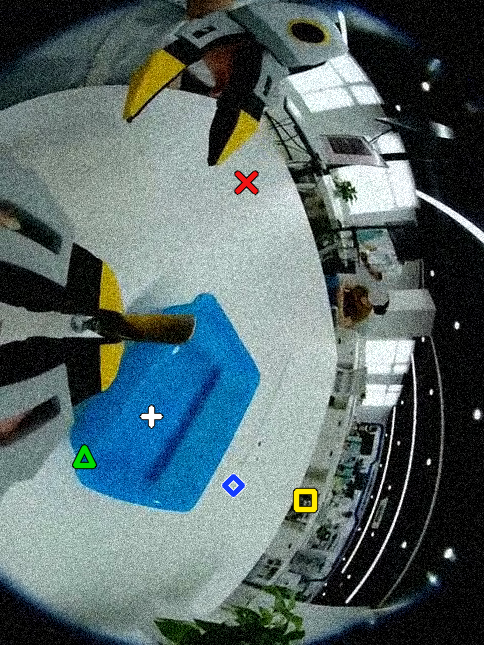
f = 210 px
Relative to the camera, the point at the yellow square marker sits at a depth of 266.2 cm.
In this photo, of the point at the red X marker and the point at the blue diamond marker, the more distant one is the point at the red X marker.
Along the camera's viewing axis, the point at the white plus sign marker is 17.7 cm out.
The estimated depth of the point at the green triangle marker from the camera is 9.3 cm.
